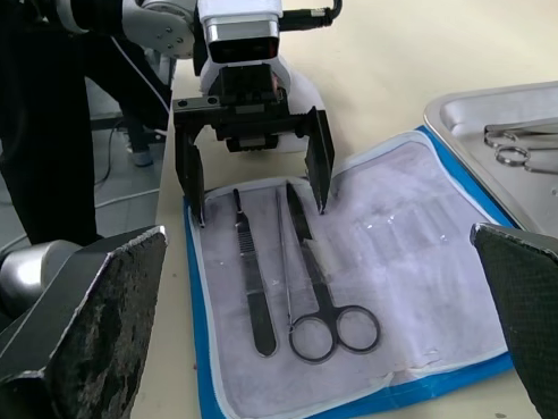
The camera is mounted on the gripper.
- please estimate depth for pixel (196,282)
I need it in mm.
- 248mm from the camera.
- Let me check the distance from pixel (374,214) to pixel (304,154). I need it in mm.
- Looks like 89mm.
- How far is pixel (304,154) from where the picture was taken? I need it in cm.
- It's roughly 34.5cm from the lens.
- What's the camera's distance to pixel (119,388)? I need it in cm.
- Roughly 7.0cm.
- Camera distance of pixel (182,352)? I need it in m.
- Maybe 0.218m.
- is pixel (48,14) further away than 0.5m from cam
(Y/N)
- N
